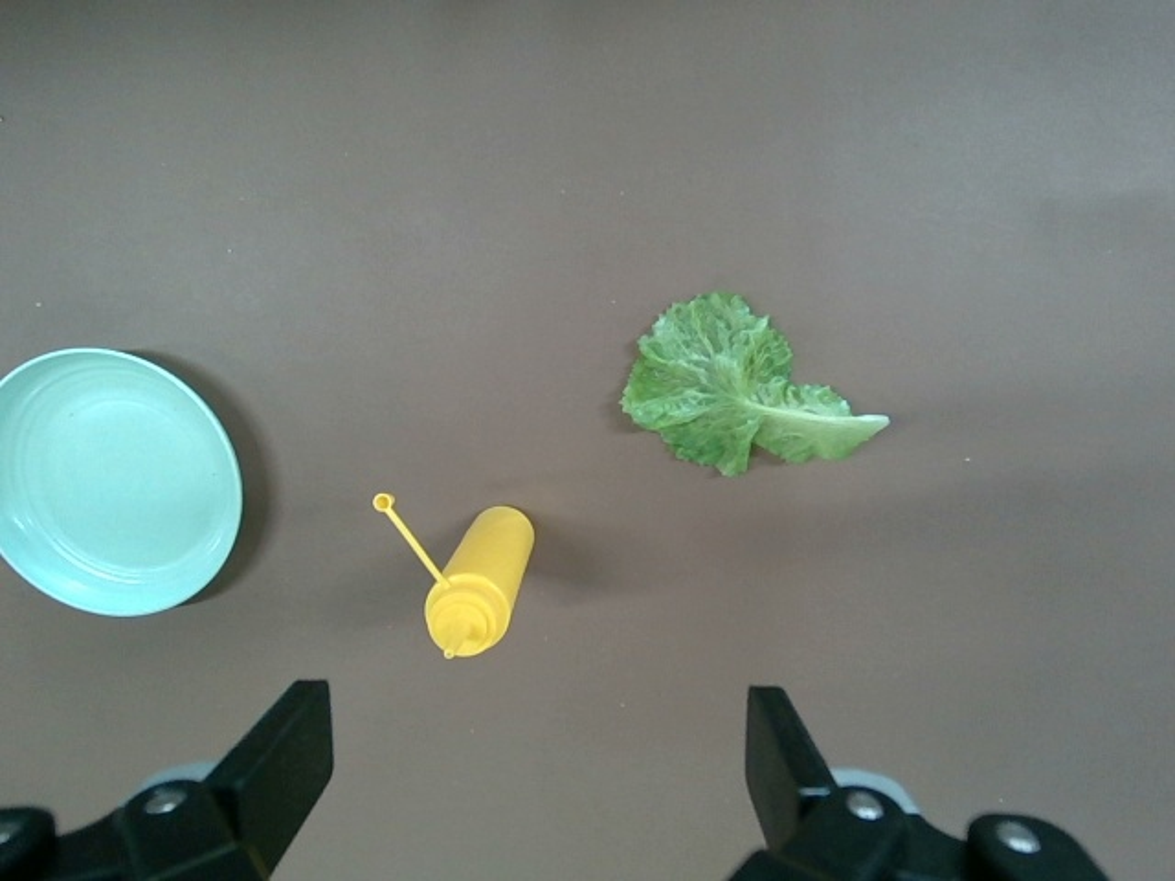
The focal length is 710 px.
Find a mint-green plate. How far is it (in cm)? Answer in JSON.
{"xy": [120, 476], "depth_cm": 52.6}
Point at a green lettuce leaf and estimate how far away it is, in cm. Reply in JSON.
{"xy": [711, 386], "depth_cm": 48.9}
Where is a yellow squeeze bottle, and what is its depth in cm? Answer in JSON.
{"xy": [474, 591], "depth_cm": 38.6}
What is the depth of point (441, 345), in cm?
50.5
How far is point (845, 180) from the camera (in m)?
0.476
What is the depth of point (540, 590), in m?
0.539
